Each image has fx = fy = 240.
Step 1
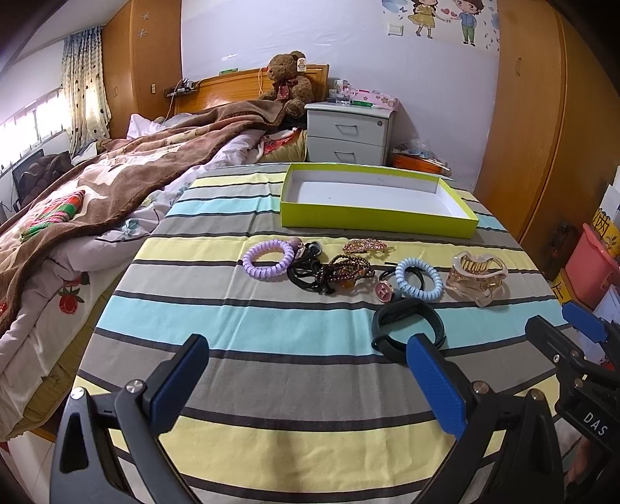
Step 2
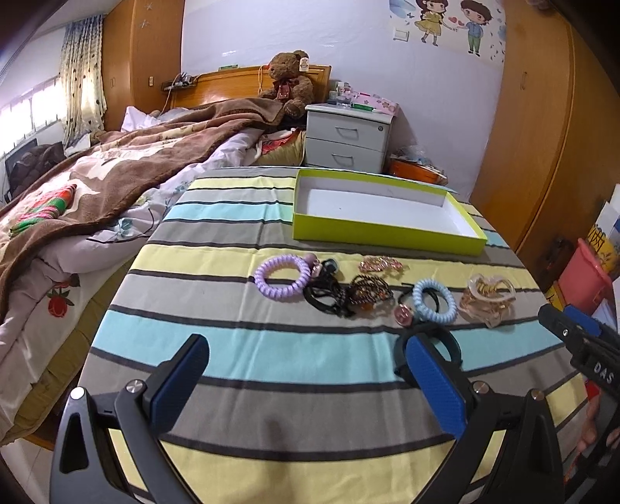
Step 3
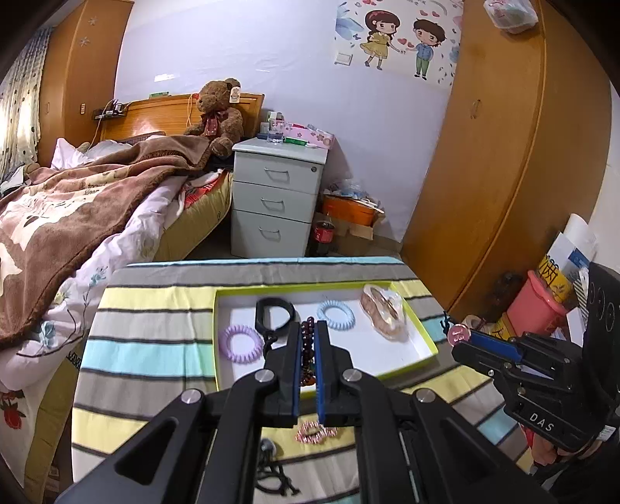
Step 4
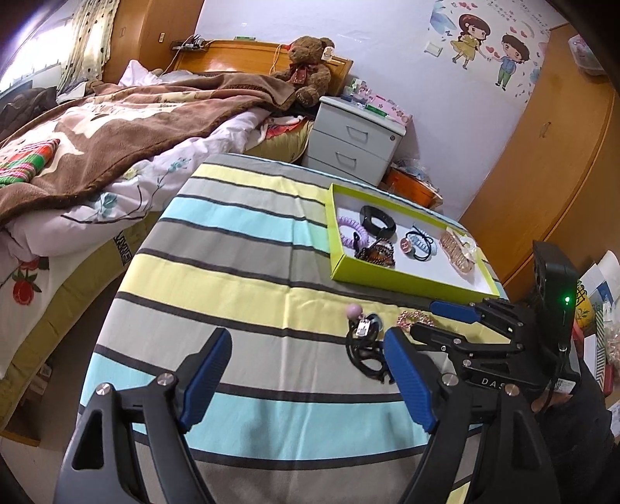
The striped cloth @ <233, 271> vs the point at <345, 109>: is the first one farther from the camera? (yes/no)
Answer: no
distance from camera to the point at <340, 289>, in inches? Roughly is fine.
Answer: 9in
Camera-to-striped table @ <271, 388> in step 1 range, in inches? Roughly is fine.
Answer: 6in
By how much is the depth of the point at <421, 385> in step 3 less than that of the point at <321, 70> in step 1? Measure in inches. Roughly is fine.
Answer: 33in
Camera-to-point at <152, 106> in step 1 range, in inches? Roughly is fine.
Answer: 55in
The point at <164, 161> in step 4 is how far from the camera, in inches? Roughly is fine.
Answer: 16in
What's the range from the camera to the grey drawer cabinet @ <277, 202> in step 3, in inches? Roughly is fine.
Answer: 41in
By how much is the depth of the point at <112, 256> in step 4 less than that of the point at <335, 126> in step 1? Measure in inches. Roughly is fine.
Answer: 23in
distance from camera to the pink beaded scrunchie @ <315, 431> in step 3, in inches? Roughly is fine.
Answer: 8in
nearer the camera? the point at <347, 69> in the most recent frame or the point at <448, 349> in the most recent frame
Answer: the point at <448, 349> in the most recent frame
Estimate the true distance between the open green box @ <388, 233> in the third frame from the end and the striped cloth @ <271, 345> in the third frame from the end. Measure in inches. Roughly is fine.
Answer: 7in
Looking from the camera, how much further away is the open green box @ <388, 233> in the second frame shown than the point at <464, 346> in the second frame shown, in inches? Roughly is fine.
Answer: 3in
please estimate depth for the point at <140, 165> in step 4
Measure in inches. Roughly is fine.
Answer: 14in
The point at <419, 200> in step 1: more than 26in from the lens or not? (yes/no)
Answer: no
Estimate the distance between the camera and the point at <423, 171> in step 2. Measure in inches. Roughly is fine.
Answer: 45in
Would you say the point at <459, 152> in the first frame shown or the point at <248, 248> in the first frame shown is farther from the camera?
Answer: the point at <459, 152> in the first frame shown
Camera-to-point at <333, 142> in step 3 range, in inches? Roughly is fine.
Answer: 49in
